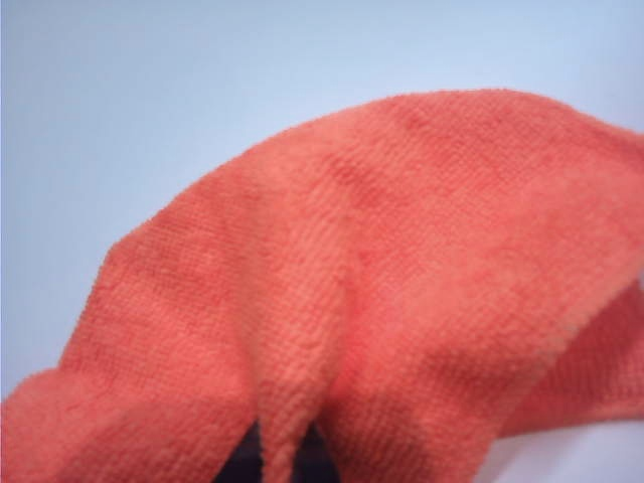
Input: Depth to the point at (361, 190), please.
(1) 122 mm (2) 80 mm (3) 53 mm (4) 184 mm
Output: (1)
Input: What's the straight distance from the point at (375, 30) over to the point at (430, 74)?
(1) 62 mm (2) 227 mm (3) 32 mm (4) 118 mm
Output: (3)
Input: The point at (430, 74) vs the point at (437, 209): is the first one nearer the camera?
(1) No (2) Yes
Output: (1)
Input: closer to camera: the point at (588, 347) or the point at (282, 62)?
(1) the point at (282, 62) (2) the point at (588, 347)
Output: (2)
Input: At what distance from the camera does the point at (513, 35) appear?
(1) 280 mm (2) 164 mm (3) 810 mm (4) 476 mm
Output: (2)
